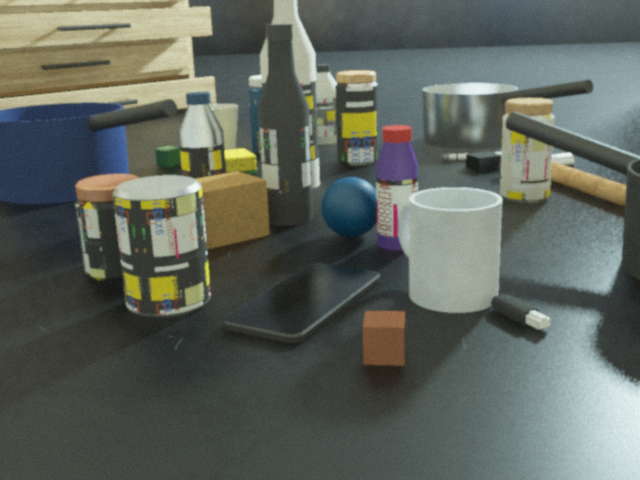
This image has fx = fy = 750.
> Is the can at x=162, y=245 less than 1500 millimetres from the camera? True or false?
True.
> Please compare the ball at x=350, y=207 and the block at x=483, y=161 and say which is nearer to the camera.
The ball.
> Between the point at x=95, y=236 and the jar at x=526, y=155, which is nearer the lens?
The point at x=95, y=236.
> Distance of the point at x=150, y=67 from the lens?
1900 millimetres.
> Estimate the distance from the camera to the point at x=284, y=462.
433 millimetres.
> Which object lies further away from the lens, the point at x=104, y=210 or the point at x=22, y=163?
The point at x=22, y=163.
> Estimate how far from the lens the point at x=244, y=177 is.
855 millimetres.
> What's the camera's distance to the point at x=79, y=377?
542 millimetres.
